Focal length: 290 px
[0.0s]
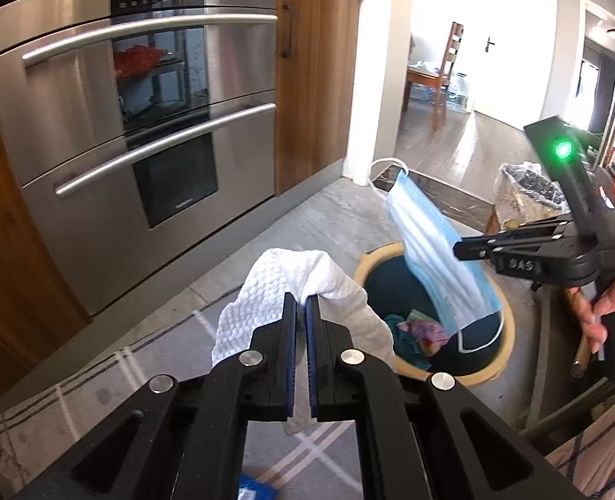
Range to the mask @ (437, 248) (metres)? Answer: The camera is separated from the mask @ (437, 248) by 0.272 m.
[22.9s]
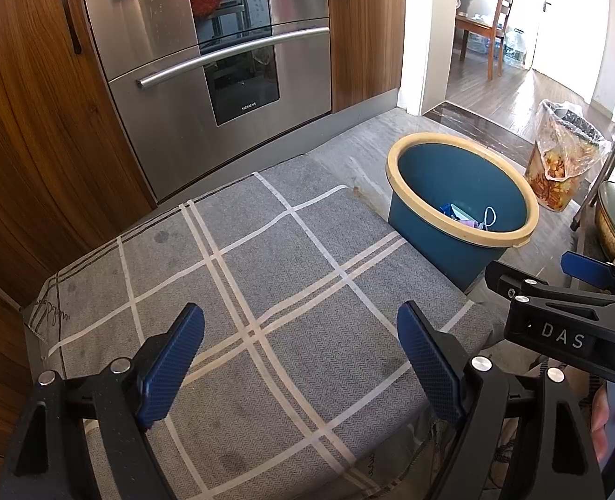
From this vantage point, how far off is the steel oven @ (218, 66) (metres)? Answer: The distance between the camera and the steel oven @ (218, 66) comes out to 0.505 m.
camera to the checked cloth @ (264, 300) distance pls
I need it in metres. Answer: The distance between the camera and the checked cloth @ (264, 300) comes out to 0.312 m.
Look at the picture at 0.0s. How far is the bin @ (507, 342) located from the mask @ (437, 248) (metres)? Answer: The mask @ (437, 248) lies at a distance from the bin @ (507, 342) of about 0.198 m.
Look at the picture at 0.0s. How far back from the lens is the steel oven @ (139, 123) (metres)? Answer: The range from the camera to the steel oven @ (139, 123) is 0.395 m.
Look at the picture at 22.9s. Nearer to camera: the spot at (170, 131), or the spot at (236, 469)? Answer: Looking at the spot at (170, 131) and the spot at (236, 469), what sits nearer the lens is the spot at (236, 469).
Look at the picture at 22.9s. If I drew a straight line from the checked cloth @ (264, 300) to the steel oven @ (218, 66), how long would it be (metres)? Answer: The Euclidean distance from the checked cloth @ (264, 300) to the steel oven @ (218, 66) measures 0.508 m.
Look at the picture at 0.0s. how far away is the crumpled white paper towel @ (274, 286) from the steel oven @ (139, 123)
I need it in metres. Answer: Measured in 3D, the distance from the steel oven @ (139, 123) to the crumpled white paper towel @ (274, 286) is 0.445 m.
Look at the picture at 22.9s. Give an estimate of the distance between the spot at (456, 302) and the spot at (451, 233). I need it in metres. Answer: The vector from the spot at (456, 302) to the spot at (451, 233) has a length of 0.082 m.
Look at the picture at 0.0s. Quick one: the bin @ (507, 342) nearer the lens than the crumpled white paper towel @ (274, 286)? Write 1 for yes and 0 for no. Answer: 0
